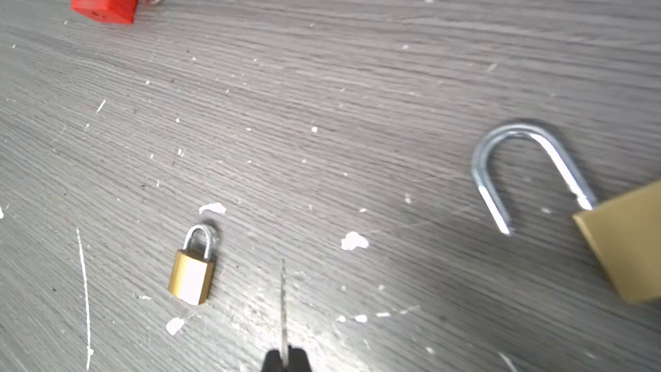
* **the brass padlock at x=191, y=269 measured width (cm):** 2.0
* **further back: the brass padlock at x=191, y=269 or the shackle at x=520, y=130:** brass padlock
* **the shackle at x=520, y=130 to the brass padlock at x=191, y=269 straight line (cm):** 15.0
